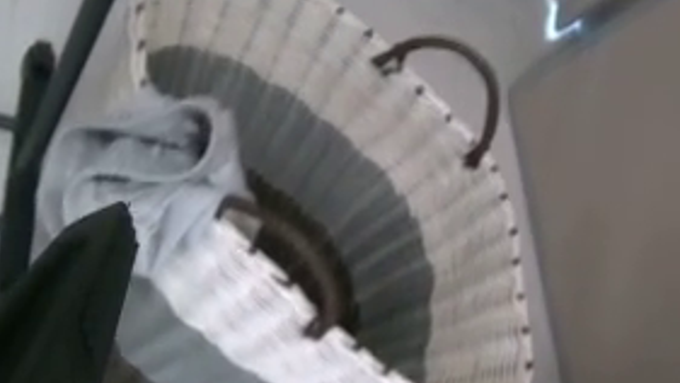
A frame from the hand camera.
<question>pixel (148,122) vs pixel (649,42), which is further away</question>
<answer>Pixel (649,42).</answer>
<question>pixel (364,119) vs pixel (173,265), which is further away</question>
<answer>Pixel (364,119).</answer>
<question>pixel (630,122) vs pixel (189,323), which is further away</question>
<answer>Pixel (630,122).</answer>
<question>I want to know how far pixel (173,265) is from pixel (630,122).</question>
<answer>38.9 inches.</answer>
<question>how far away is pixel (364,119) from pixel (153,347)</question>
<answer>12.9 inches.</answer>
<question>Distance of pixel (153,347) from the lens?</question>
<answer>30.0 inches.</answer>
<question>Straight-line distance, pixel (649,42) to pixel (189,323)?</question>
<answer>40.9 inches.</answer>
